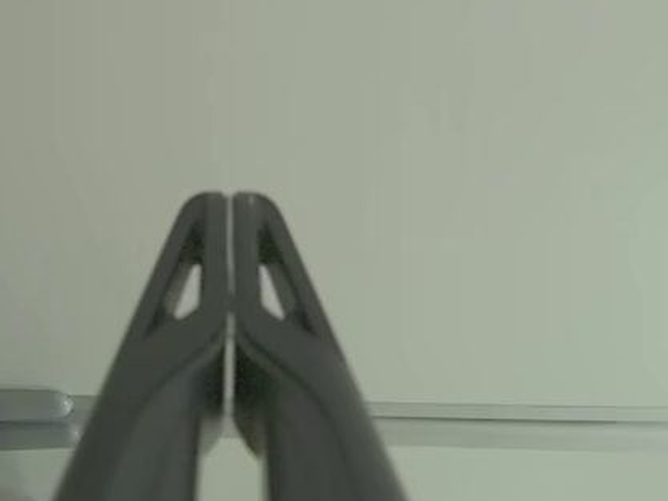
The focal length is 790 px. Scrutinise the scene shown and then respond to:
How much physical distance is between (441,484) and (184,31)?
2.116 ft

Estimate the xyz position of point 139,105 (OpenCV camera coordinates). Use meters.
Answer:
(-0.158, -0.120, 0.627)

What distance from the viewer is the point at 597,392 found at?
0.878 m

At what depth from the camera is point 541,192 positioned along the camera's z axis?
0.697 metres

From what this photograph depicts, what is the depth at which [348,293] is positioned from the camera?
0.777 meters

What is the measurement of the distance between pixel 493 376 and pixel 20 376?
0.511 meters

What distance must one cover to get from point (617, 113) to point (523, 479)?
1.617 ft

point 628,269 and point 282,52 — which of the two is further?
point 628,269

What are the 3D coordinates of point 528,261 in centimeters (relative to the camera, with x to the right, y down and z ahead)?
(17.5, 0.8, 75.3)

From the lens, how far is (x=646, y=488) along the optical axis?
976mm

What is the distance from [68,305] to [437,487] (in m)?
0.493

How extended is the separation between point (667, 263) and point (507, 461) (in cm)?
31.8

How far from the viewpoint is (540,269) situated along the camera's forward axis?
0.759m

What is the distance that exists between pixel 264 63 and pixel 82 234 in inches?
9.90

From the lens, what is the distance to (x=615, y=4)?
1.902 ft

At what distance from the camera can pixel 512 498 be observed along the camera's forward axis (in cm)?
100.0

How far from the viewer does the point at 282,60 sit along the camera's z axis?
0.603 m

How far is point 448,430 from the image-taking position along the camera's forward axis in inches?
35.88

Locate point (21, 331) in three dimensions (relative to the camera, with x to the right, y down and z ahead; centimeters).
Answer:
(-32.8, 8.7, 80.5)
